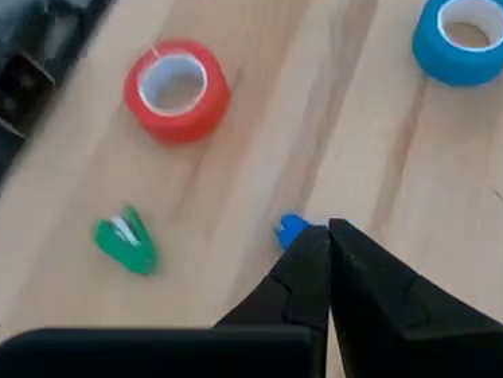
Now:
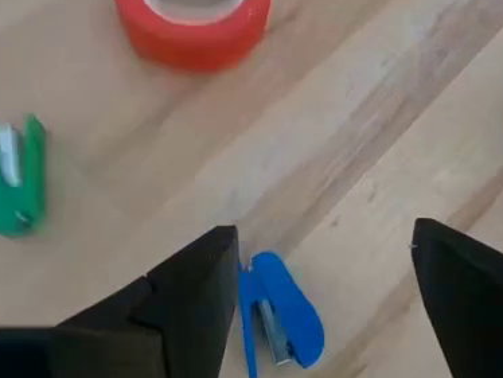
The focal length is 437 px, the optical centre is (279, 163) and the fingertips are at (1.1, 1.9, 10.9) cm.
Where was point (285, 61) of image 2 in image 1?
[249, 102]
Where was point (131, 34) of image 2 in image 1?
[154, 135]
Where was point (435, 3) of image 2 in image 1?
[326, 14]
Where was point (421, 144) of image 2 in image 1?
[356, 106]
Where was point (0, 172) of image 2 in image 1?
[128, 242]
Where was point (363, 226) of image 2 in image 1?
[342, 174]
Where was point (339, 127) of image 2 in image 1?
[302, 120]
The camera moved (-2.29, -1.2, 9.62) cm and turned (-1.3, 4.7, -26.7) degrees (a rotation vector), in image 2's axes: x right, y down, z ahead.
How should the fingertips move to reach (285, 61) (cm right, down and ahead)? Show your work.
Match in image 1: (249, 102)
Lens distortion: small
Corrected for the turn = (249, 102) rotated by (1.3, -4.7, 26.7) degrees = (247, 76)
Shift in x = 247 − 285 = -38 px
Pixels from centre = 247 − 279 = -32 px
Depth = (focal length × move right − pixels from centre × move ahead) / shift = (437 × (-2.29) − (-32) × 9.62) / (-38) = (-1000.73 − (-307.84)) / (-38) = -692.89 / (-38) = 18.2 cm
Right of the camera = (x − centre x) × depth / focal length = (285 − 279) × 18.2 / 437 = 0.2 cm
Down from the camera = (y − centre y) × depth / focal length = (61 − 163) × 18.2 / 437 = -4.2 cm
Offset = (right, down, depth) − fingertips = (0.2, -4.2, 18.2) − (1.1, 1.9, 10.9) = (-0.9, -6.1, 7.3) cm
Between the fingers? no
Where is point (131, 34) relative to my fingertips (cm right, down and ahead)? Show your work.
Match in image 1: (154, 135)
Lens distortion: small
Corrected for the turn = (154, 135) rotated by (1.3, -4.7, 26.7) degrees = (144, 61)
Shift in y = 61 − 34 = 27 px
Pixels from centre = 61 − 163 = -102 px
Depth = (focal length × move down − pixels from centre × move ahead) / shift = (437 × (-1.2) − (-102) × 9.62) / 27 = (-524.4 − (-981.24)) / 27 = 456.84 / 27 = 16.9 cm
Right of the camera = (x − centre x) × depth / focal length = (131 − 279) × 16.9 / 437 = -5.7 cm
Down from the camera = (y − centre y) × depth / focal length = (34 − 163) × 16.9 / 437 = -5.0 cm
Offset = (right, down, depth) − fingertips = (-5.7, -5.0, 16.9) − (1.1, 1.9, 10.9) = (-6.8, -6.9, 6.0) cm
Between the fingers? no
